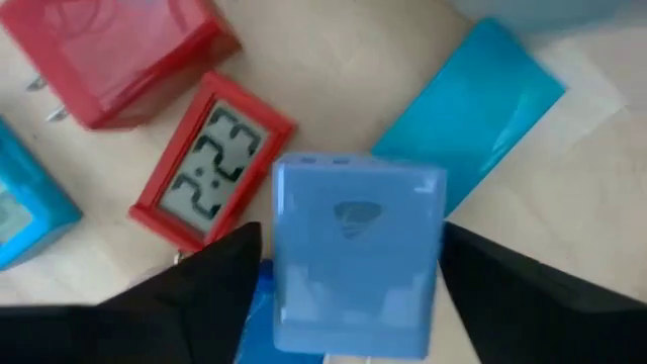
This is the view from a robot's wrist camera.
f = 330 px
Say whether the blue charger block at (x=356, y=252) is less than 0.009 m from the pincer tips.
no

